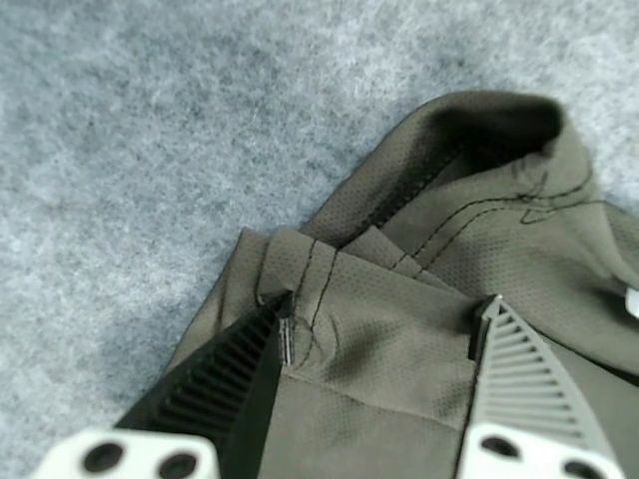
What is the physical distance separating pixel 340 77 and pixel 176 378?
0.264 feet

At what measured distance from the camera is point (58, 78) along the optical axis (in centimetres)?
11.0

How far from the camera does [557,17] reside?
0.116 metres

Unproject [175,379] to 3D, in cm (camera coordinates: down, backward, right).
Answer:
(2.9, -9.1, -2.7)

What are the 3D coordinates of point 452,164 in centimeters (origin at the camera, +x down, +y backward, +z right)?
(-1.9, -12.3, 3.8)

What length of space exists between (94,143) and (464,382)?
122 mm

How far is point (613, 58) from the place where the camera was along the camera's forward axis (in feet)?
0.393

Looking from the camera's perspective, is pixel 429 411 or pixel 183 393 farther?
pixel 429 411

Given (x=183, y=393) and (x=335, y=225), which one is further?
(x=335, y=225)

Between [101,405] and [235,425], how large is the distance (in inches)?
2.80

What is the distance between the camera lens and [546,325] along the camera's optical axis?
132 mm

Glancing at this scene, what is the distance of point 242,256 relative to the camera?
0.409 feet

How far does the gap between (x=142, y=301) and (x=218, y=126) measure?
5.3 cm

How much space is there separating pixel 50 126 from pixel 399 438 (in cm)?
13.1

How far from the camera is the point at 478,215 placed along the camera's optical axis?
4.91 inches

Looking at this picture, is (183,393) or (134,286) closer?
(183,393)

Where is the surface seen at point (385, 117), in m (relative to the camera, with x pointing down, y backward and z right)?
(-0.031, -0.119, 0.019)

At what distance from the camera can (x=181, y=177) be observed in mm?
119

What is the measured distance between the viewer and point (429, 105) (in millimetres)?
116

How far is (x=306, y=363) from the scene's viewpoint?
132 millimetres

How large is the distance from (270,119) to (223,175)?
1.9cm
